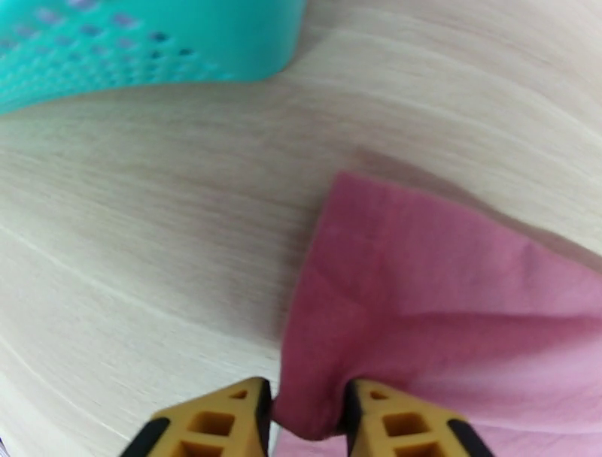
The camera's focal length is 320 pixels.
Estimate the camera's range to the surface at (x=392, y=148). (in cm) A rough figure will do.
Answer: 11
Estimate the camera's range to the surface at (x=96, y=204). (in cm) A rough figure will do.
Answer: 12
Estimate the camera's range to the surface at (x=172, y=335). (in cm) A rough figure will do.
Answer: 12
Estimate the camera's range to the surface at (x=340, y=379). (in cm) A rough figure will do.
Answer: 9
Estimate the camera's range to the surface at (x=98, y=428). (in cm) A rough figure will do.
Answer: 13
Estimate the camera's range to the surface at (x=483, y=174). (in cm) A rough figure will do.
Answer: 10
